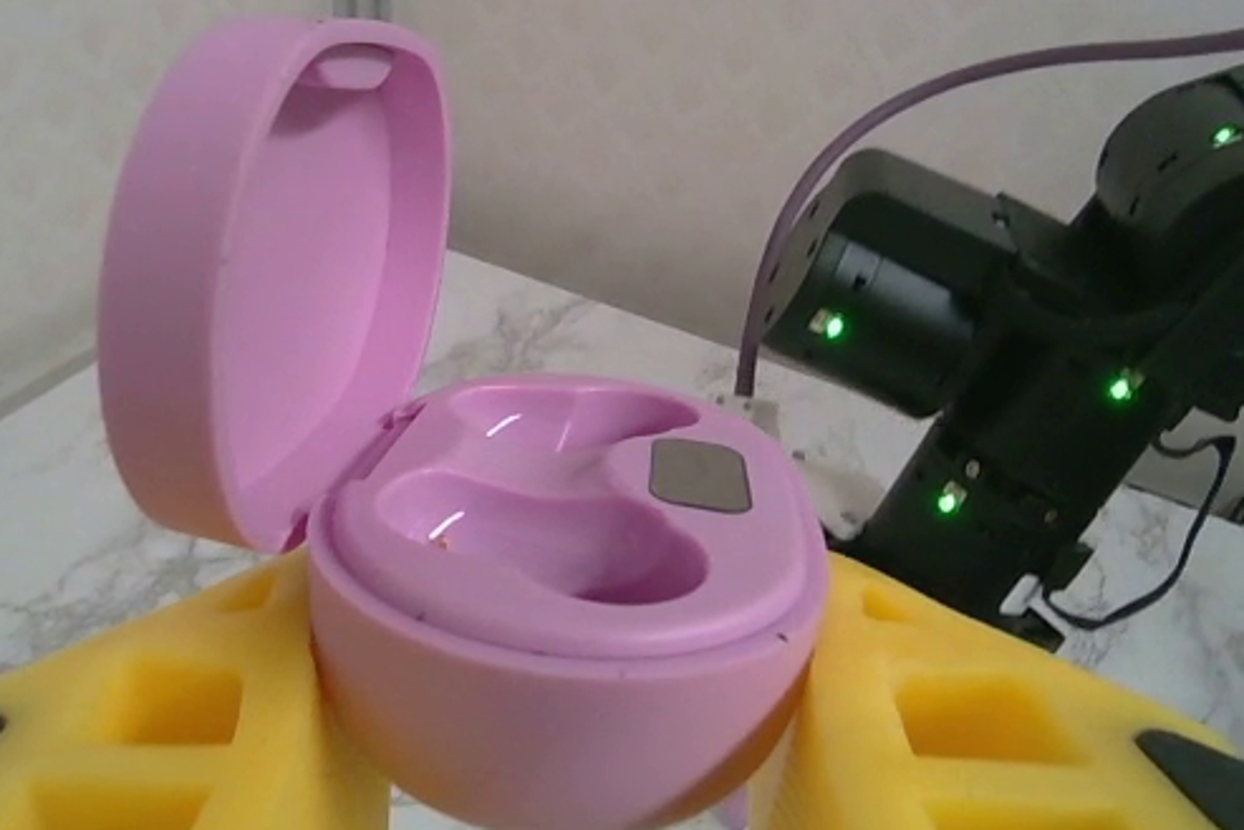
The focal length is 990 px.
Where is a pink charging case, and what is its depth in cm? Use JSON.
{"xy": [571, 568], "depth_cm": 7.5}
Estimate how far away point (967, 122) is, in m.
0.645
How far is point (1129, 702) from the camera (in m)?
0.063
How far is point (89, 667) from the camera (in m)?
0.066
